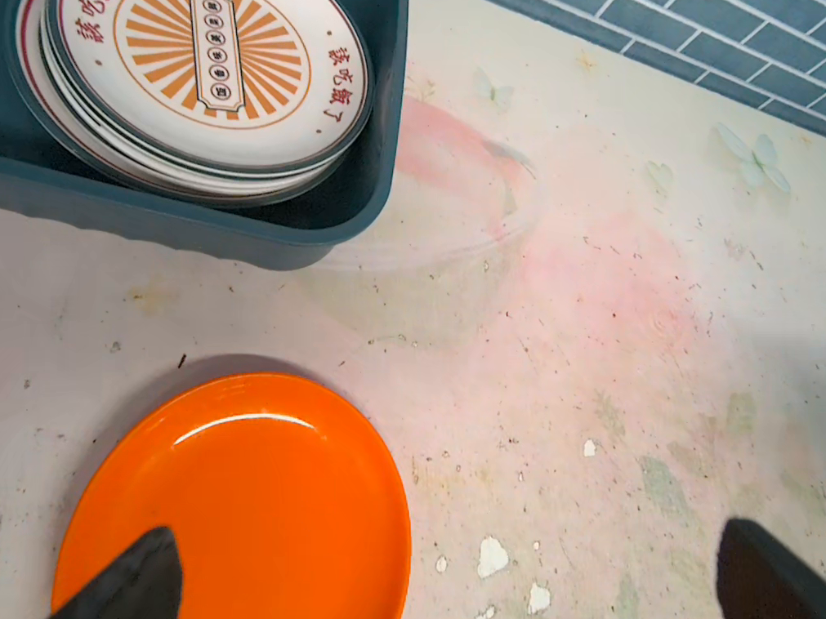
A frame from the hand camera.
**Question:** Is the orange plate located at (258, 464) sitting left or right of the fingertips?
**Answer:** My answer: left.

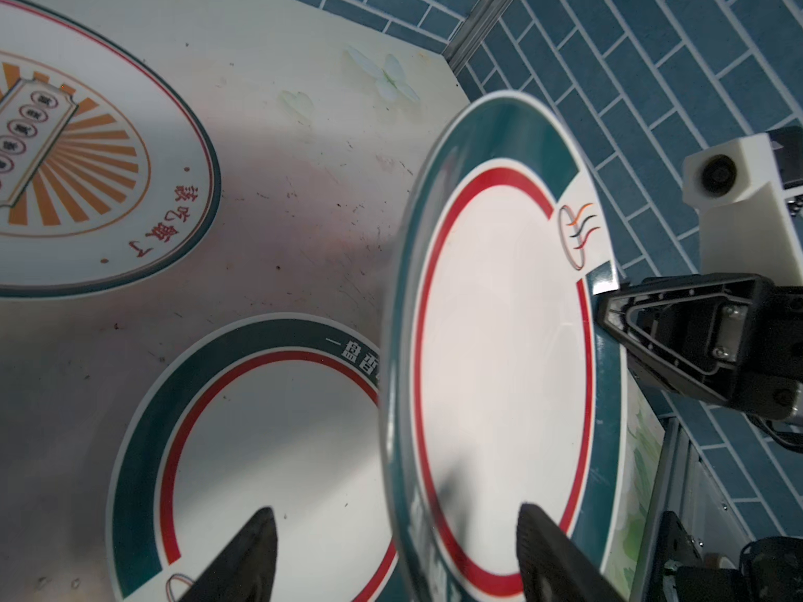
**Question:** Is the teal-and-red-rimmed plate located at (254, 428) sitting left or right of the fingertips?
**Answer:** My answer: left.

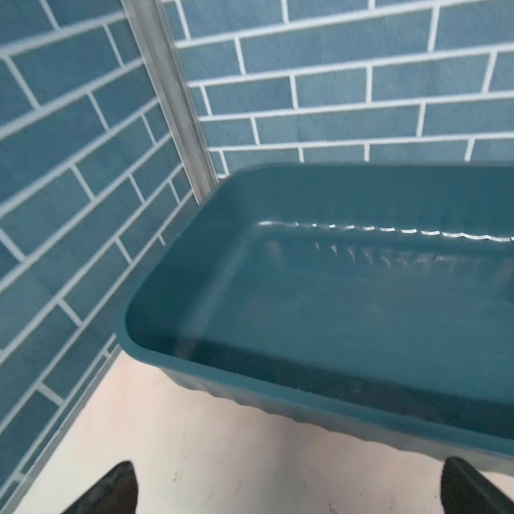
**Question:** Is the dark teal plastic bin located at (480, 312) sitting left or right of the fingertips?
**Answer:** My answer: right.

